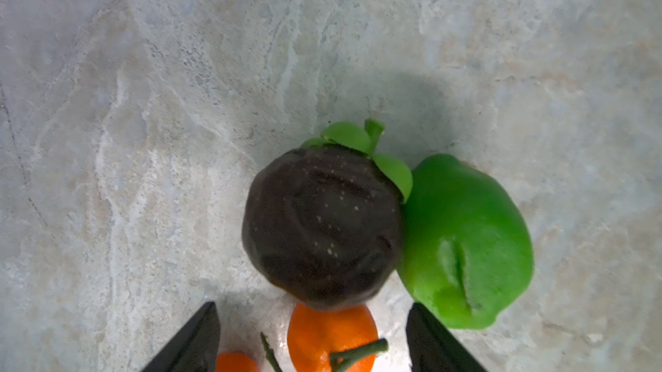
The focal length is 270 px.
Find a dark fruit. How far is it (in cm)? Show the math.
Position in the image: (320, 229)
Edge pixels: (255, 178), (394, 269)
Size in pixels = √((394 - 255)² + (269 - 178)²) = 166 px
Real size ≈ 5.6 cm
Depth = focal length · real size / size in pixels = 270 · 5.6 / 166 = 9.1 cm
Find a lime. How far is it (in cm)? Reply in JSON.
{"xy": [467, 241], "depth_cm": 9.5}
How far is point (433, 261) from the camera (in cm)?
10.0
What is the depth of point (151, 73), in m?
0.13
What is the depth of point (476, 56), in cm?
13.1
